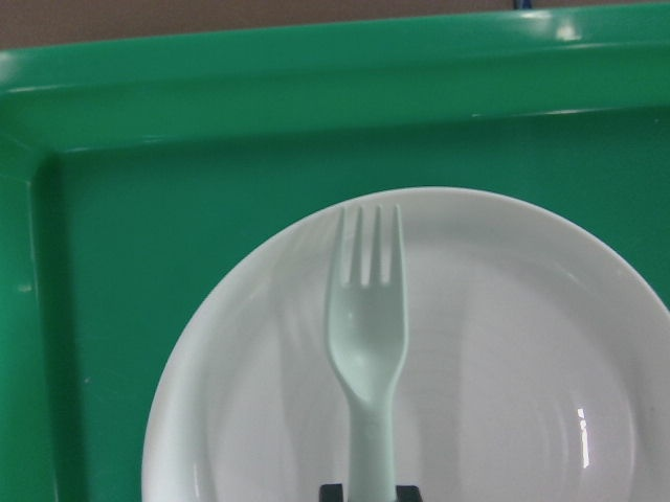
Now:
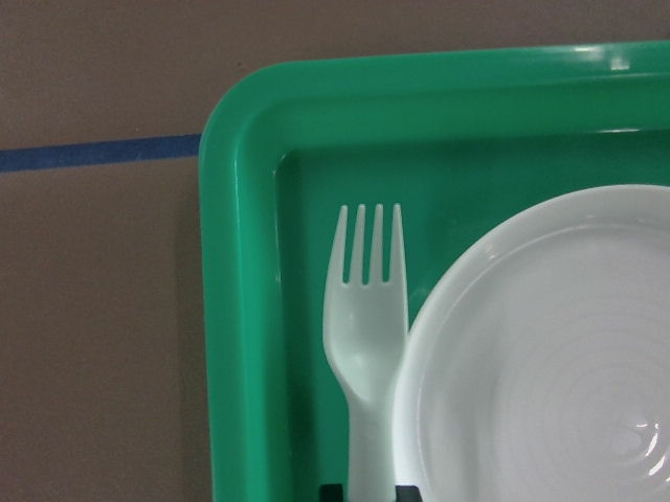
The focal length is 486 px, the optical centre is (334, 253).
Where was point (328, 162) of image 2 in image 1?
[96, 167]
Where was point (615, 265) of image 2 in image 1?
[422, 277]
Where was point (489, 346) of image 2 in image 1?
[280, 375]
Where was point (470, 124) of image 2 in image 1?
[252, 120]
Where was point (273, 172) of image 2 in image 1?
[28, 180]
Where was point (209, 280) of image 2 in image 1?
out of view
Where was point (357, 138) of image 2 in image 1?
[124, 138]
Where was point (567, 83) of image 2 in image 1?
[339, 70]
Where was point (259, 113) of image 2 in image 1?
out of view
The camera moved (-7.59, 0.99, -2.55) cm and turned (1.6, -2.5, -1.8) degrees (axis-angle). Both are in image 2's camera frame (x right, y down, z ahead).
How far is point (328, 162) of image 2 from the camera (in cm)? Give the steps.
Match in image 1: (96, 167)
Lens distortion: small
Without the rotation = (96, 167) rotated by (-1.6, 2.5, 1.8) degrees = (125, 176)
Parallax in x = 125 - 328 = -203 px
Pixels from centre = 125 - 334 = -209 px
Depth = (focal length · move right - pixels from centre · move ahead) / parallax = (486 · (-7.59) - (-209) · (-2.55)) / (-203) = (-3688.74 - 532.95) / (-203) = -4221.69 / (-203) = 20.8 cm
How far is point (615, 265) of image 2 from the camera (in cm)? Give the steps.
Match in image 1: (422, 277)
Lens distortion: small
Without the rotation = (422, 277) rotated by (-1.6, 2.5, 1.8) degrees = (443, 294)
Parallax in x = 443 - 615 = -172 px
Pixels from centre = 443 - 334 = 109 px
Depth = (focal length · move right - pixels from centre · move ahead) / parallax = (486 · (-7.59) - 109 · (-2.55)) / (-172) = (-3688.74 - (-277.95)) / (-172) = -3410.79 / (-172) = 19.8 cm
